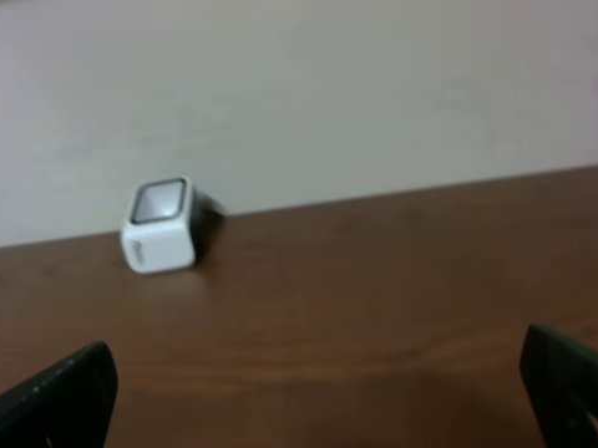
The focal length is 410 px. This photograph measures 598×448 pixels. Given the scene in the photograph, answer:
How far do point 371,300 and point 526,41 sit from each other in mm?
397

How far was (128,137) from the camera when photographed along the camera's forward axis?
60.2cm

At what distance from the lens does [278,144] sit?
59.4cm

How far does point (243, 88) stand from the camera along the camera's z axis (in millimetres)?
559

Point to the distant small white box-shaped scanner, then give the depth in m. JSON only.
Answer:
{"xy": [162, 227], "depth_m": 0.508}

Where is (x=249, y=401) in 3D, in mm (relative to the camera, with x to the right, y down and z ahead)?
(-40, 143, 327)

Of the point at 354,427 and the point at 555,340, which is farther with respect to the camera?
the point at 354,427

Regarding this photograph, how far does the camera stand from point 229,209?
64.9 centimetres

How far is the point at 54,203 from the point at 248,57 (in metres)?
0.399

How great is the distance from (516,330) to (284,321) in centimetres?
21.1

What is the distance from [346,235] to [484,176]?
0.240 meters

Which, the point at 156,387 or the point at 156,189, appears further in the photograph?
the point at 156,189

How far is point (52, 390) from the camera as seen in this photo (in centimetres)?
7.3

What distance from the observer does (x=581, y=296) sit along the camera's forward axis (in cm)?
36.0

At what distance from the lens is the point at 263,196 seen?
24.95 inches

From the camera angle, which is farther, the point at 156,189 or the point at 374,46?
the point at 156,189

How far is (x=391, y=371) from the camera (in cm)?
32.7

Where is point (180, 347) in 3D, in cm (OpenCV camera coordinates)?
(-11.6, 12.1, 39.8)
